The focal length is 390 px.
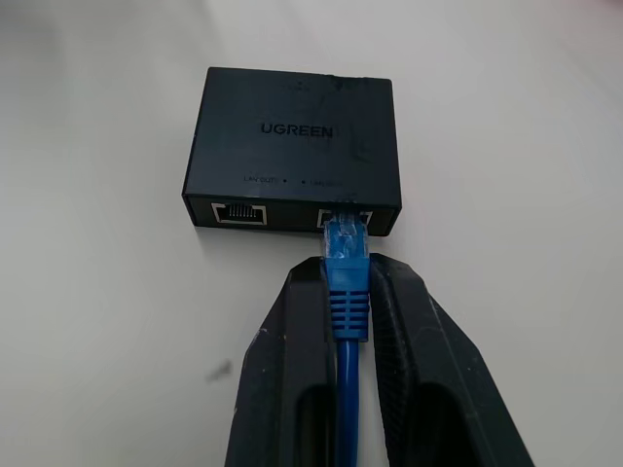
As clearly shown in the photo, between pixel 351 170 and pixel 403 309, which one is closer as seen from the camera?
pixel 403 309

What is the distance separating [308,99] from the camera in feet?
0.360

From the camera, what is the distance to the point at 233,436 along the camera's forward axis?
54 mm

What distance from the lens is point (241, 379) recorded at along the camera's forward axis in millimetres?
61

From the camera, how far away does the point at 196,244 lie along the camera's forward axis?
0.110 meters

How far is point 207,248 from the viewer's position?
0.110 meters

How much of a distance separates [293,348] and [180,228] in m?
0.065

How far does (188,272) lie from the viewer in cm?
10.7

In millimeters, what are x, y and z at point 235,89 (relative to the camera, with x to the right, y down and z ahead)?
(-21, -41, 110)

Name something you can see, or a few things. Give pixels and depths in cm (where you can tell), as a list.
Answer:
- blue Ethernet cable [346,292]
- UGREEN box [293,145]: 10.2 cm

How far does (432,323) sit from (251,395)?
32 millimetres

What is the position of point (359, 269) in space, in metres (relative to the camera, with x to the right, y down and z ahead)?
(0.012, 0.009, 0.089)

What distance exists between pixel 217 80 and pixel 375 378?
9.5 cm

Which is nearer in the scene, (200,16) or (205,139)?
(205,139)

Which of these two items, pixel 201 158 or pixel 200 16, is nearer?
pixel 201 158

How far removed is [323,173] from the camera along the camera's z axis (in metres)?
0.100

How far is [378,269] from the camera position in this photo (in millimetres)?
83

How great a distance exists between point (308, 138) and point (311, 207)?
0.019 m
